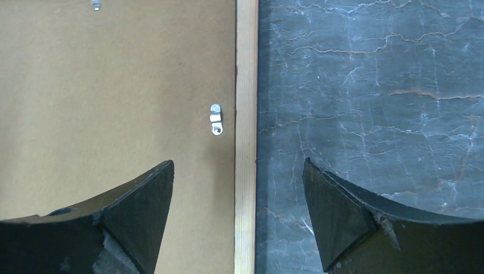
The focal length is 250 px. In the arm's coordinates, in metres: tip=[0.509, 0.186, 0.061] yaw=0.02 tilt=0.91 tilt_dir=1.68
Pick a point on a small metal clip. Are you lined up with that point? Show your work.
Small metal clip: pixel (216, 109)
Going straight down, the gripper lands at: (244, 161)
Offset right in the picture ≈ -0.022 m
Offset up in the picture ≈ 0.039 m
Picture right, in the arm's axes = (cos(yaw), sin(yaw)) = (cos(0.02), sin(0.02)) = (1.000, 0.020)
Picture up, in the arm's axes = (-sin(yaw), cos(yaw)) = (-0.020, 1.000)
Move = offset right × picture right + offset up × picture up = -0.022 × (1.000, 0.020) + 0.039 × (-0.020, 1.000) = (-0.023, 0.039) m
Goal = tip + move = (0.509, 0.186) + (-0.023, 0.039) = (0.486, 0.225) m
Length of the move = √((-0.023)² + 0.039²) = 0.045 m
Lined up (within 0.02 m)? 0.045 ≥ 0.02, so no
